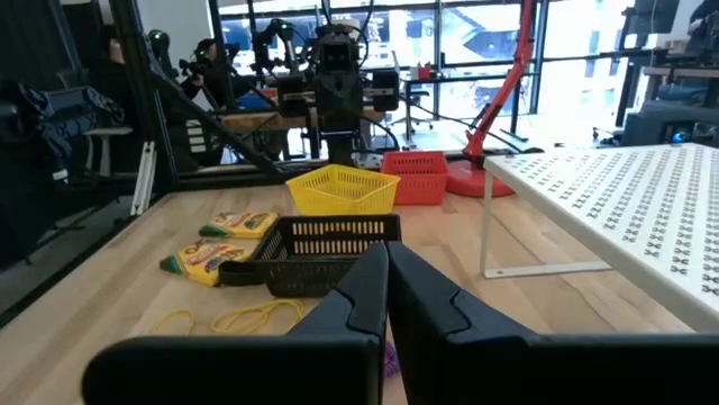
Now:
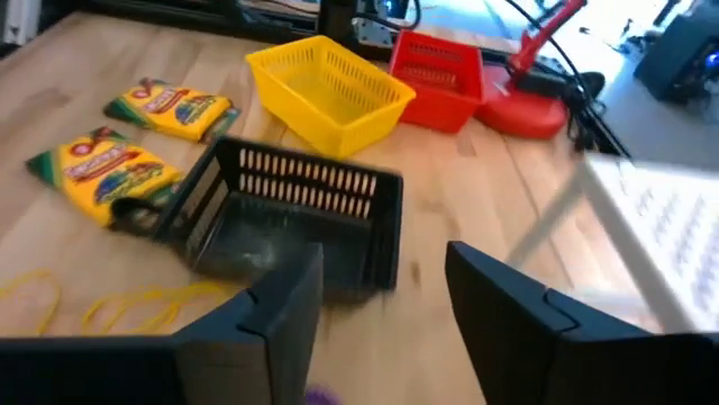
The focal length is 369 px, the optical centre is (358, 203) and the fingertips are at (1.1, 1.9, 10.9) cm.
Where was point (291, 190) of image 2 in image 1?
[329, 245]
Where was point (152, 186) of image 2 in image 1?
[239, 258]
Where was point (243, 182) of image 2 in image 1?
[296, 247]
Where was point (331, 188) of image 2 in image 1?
[355, 235]
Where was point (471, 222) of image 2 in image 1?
[459, 244]
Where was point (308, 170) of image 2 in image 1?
[337, 226]
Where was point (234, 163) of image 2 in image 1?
[290, 233]
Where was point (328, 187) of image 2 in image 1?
[353, 235]
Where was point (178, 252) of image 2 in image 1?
[264, 284]
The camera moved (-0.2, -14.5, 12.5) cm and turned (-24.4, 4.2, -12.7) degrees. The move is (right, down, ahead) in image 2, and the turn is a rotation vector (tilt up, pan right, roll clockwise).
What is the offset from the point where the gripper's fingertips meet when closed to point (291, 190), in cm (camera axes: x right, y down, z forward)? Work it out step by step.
In image 1: (329, 245)
Lens distortion: small
Corrected for the turn = (329, 245) rotated by (24.4, -4.2, 12.7) degrees = (309, 73)
Parallax in y = 73 - 190 = -117 px
Pixels from centre = 73 - 203 = -130 px
Depth = (focal length × move down - pixels from centre × move ahead) / parallax = (369 × (-14.5) - (-130) × 12.5) / (-117) = (-5350.5 - (-1625)) / (-117) = -3725.5 / (-117) = 31.8 cm
Right of the camera = (x - centre x) × depth / focal length = (291 - 358) × 31.8 / 369 = -5.8 cm
Down from the camera = (y - centre y) × depth / focal length = (190 - 203) × 31.8 / 369 = -1.1 cm
From the fingertips = (right, down, depth) - fingertips = (-5.8, -1.1, 31.8) - (1.1, 1.9, 10.9) = (-6.9, -3.0, 20.9) cm
Between the fingers? no
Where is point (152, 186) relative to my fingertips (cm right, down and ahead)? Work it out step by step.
In image 1: (239, 258)
Lens distortion: small
Corrected for the turn = (239, 258) rotated by (24.4, -4.2, 12.7) degrees = (210, 65)
Parallax in y = 65 - 186 = -121 px
Pixels from centre = 65 - 203 = -138 px
Depth = (focal length × move down - pixels from centre × move ahead) / parallax = (369 × (-14.5) - (-138) × 12.5) / (-121) = (-5350.5 - (-1725)) / (-121) = -3625.5 / (-121) = 30.0 cm
Right of the camera ≈ -17.0 cm
Down from the camera ≈ -1.4 cm
From the fingertips = (right, down, depth) - fingertips = (-17.0, -1.4, 30.0) - (1.1, 1.9, 10.9) = (-18.1, -3.3, 19.1) cm
Between the fingers? no
